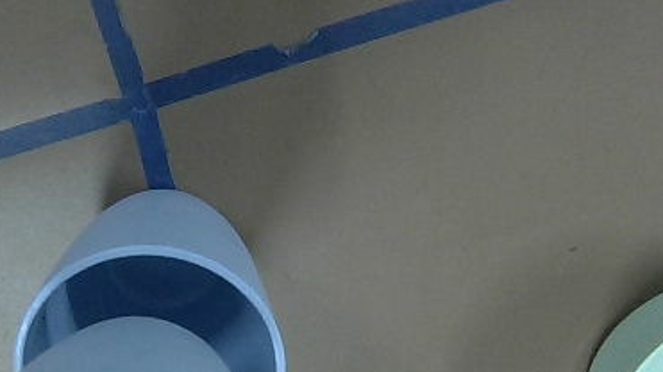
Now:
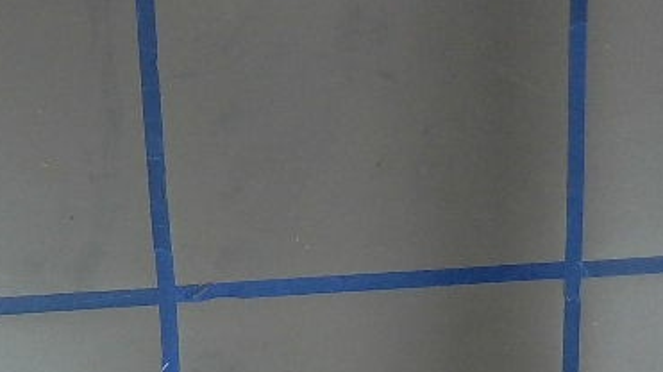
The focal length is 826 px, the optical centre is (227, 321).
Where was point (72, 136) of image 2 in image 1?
out of view
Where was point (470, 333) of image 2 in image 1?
out of view
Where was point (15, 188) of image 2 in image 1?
out of view
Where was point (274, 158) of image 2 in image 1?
out of view
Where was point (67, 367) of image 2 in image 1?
[640, 50]
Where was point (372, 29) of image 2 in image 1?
out of view
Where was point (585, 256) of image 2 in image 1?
out of view
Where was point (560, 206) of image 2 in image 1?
out of view
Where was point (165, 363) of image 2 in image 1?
out of view
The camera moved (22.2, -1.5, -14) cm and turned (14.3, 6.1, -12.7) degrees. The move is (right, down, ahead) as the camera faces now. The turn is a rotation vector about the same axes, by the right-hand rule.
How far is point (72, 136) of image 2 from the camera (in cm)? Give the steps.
In image 1: out of view, so can't triangulate
Depth by eye ~ 45.2 cm
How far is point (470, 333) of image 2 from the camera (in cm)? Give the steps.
In image 1: out of view, so can't triangulate
Depth by eye ~ 48.6 cm
